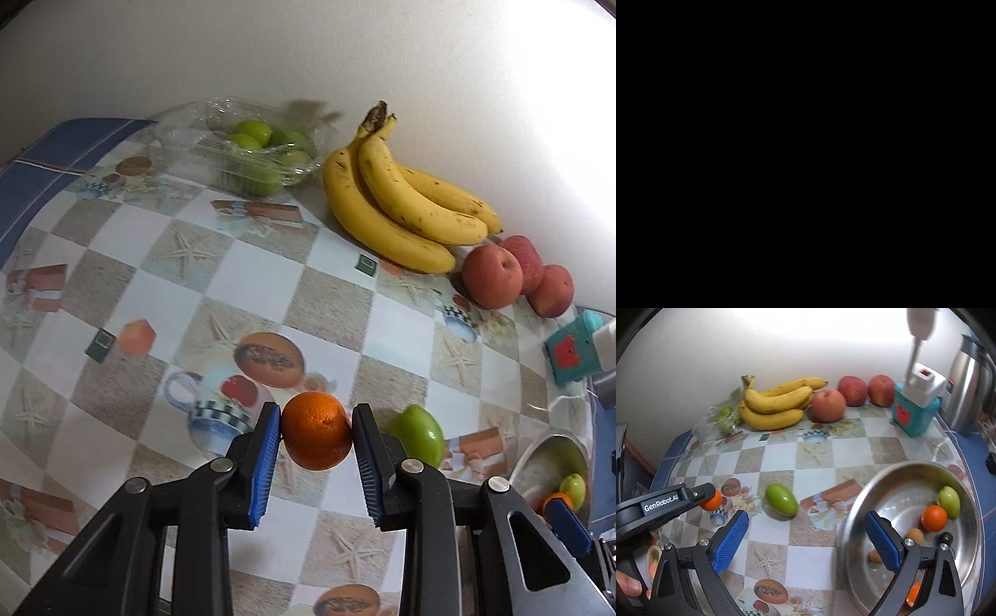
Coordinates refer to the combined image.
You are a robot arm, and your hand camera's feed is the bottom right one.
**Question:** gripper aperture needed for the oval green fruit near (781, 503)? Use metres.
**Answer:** 0.034 metres

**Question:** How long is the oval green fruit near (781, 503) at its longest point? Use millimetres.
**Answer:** 56 millimetres

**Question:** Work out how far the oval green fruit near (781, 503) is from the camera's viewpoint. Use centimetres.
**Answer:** 18.7 centimetres

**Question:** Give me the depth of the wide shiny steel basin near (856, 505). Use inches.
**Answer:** 6.4 inches

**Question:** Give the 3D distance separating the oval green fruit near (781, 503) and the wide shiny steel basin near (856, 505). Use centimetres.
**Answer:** 9.5 centimetres

